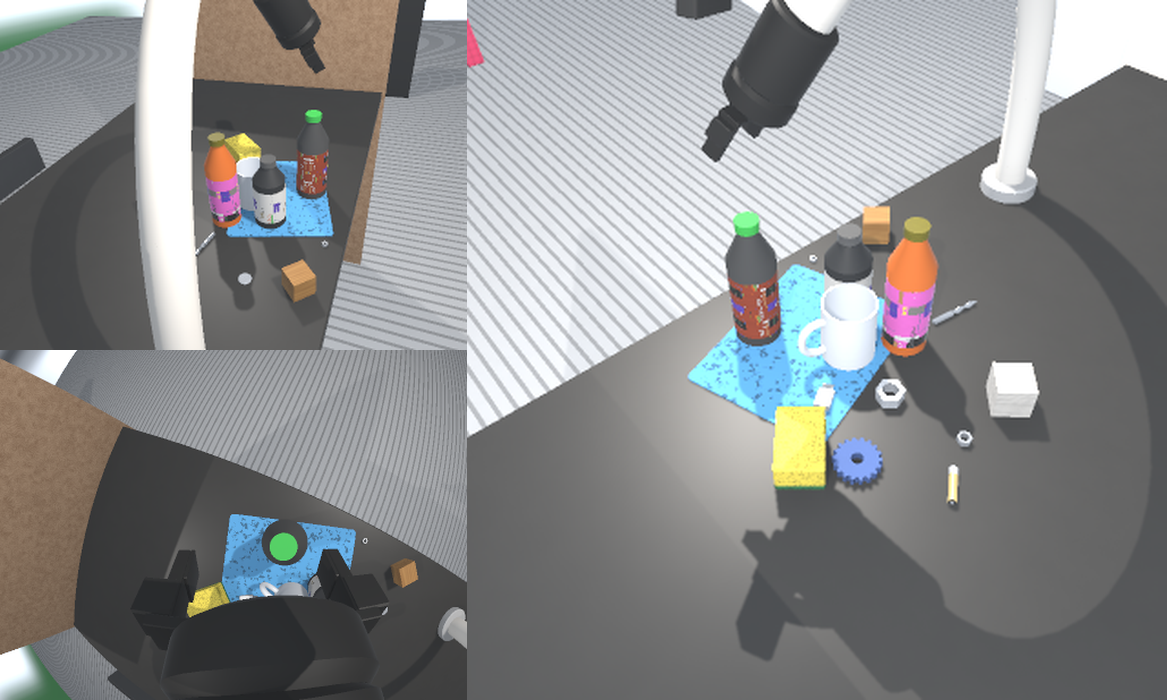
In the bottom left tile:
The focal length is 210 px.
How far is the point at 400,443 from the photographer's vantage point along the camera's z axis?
956mm

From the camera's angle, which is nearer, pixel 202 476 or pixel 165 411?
pixel 202 476

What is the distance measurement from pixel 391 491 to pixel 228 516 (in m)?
1.127

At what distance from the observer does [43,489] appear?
1.198 ft

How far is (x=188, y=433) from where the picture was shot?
133.6cm

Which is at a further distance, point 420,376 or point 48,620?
point 420,376

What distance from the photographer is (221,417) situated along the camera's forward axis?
4.175ft

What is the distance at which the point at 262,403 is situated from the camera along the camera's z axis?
119.9 centimetres

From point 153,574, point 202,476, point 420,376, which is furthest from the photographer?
point 420,376

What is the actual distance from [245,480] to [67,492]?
0.485 m

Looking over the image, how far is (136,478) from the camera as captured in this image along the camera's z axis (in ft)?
1.632

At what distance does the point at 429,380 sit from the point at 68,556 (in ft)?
8.125

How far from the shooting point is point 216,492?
43.8 cm

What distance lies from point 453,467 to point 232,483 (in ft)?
5.313

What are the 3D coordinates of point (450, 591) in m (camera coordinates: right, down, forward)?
(0.521, 0.167, 0.284)

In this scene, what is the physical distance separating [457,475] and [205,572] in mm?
1738

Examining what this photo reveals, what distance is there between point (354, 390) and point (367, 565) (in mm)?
1318

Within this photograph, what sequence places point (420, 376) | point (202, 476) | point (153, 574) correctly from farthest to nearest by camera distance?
point (420, 376), point (153, 574), point (202, 476)

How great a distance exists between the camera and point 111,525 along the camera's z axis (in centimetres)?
52.2

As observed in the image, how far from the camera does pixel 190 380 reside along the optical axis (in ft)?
4.423

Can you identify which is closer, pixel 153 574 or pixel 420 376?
pixel 153 574

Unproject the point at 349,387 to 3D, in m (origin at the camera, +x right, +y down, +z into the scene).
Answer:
(0.782, -0.940, 1.035)

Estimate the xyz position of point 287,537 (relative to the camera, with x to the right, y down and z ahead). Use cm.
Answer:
(5.7, 1.3, 21.6)
